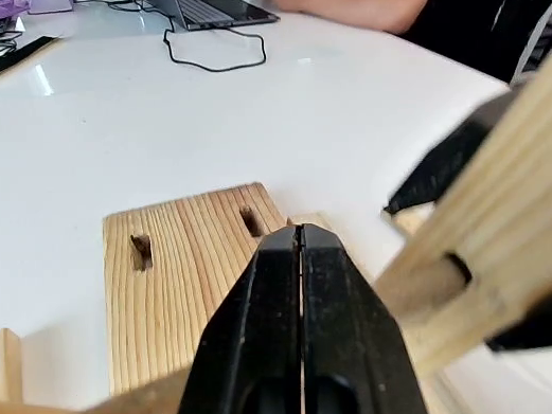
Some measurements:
Looking through the camera, the spot at pixel (36, 166) is about 347 mm away.
The spot at pixel (523, 144) has a depth from the camera of 69 mm.
The distance from the camera to the spot at pixel (195, 0) is 874 mm.
From the viewpoint of this photo, the spot at pixel (113, 218) is 262 mm away.
